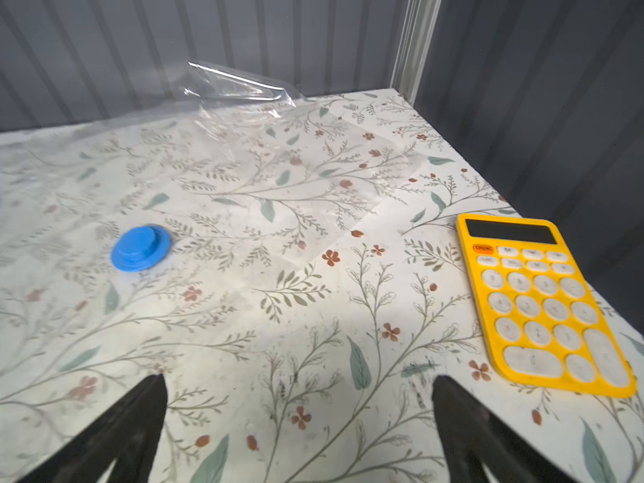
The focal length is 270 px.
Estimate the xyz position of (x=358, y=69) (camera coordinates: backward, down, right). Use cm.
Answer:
(-49.7, -29.4, 6.5)

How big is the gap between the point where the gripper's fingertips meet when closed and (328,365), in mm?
108

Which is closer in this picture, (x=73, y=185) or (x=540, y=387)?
(x=540, y=387)

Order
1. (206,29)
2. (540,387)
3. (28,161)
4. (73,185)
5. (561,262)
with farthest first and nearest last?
(206,29) > (28,161) > (73,185) > (561,262) > (540,387)

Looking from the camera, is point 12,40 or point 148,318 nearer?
point 148,318

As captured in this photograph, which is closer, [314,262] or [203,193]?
[314,262]

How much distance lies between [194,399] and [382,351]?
13.6 cm

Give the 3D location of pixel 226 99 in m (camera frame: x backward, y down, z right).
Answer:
(-0.458, -0.231, -0.169)

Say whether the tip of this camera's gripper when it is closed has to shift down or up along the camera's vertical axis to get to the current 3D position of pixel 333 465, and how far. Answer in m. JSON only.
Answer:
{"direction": "down", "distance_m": 0.074}

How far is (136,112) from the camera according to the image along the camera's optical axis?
1.455ft

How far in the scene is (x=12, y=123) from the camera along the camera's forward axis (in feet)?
1.315

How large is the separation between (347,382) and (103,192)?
32.3 cm

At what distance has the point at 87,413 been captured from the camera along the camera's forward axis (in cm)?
16.7

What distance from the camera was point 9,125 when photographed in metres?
0.402

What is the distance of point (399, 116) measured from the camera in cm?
43.7

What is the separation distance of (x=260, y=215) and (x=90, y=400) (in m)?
0.191

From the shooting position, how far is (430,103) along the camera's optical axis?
1.643 ft

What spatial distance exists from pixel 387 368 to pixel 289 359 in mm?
70

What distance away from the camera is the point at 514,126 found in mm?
355

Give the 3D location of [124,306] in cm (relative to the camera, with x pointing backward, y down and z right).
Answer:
(-21.2, 5.0, -16.3)

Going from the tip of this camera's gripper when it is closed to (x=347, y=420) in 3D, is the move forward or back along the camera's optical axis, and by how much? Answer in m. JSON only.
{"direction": "forward", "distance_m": 0.082}

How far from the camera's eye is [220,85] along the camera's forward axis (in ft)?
1.467

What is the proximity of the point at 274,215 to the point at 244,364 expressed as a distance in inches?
5.65

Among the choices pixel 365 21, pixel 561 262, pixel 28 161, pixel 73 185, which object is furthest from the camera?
pixel 365 21

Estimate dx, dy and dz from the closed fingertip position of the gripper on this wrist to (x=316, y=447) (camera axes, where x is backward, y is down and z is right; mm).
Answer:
(-72, 68, 3)

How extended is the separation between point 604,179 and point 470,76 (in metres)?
0.220

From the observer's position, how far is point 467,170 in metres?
0.355
